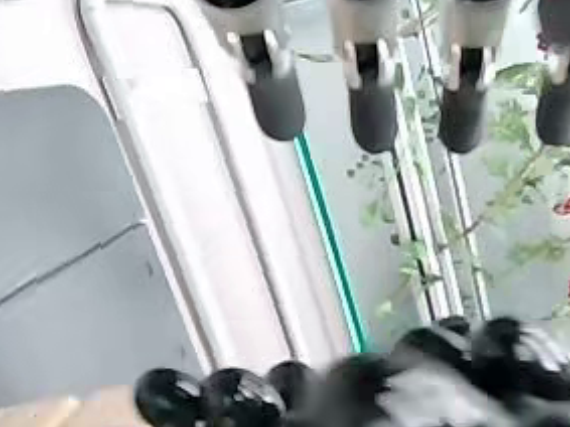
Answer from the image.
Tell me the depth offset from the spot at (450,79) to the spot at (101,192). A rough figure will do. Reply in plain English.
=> I'd say 0.48 meters.
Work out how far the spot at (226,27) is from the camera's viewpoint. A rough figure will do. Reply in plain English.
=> Estimated at 0.15 meters.
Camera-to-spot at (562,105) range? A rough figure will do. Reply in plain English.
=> Its depth is about 0.15 meters.
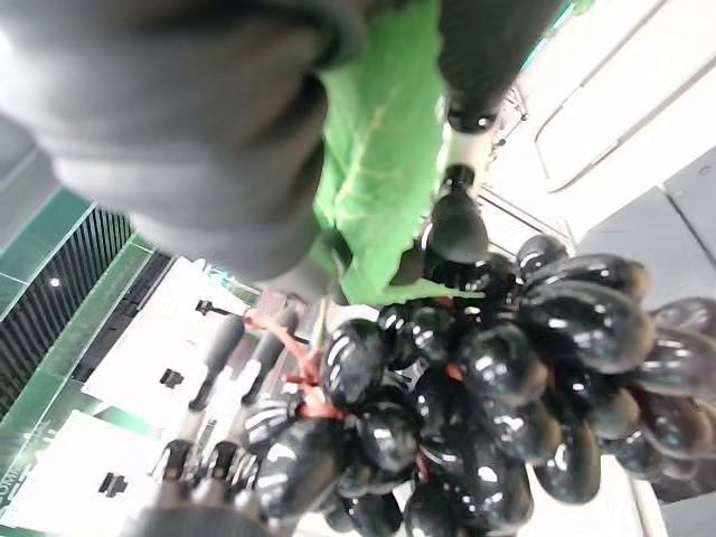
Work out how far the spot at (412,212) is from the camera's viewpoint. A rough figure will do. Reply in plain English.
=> Estimated at 0.09 meters.
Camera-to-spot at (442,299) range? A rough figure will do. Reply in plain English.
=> Its depth is about 0.12 meters.
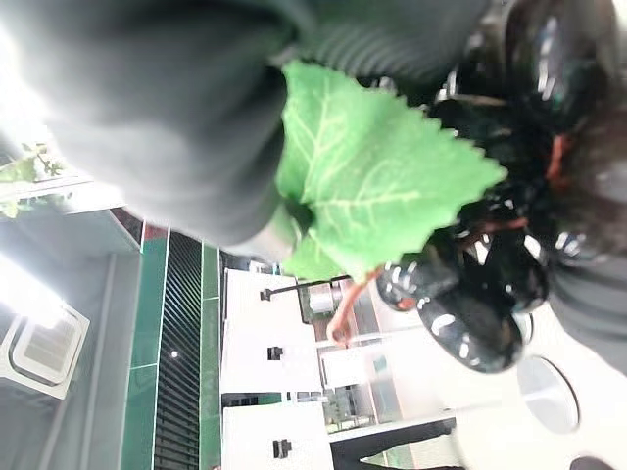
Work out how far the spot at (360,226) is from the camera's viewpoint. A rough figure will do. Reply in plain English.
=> Estimated at 0.10 meters.
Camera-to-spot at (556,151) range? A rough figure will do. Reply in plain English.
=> Its depth is about 0.09 meters.
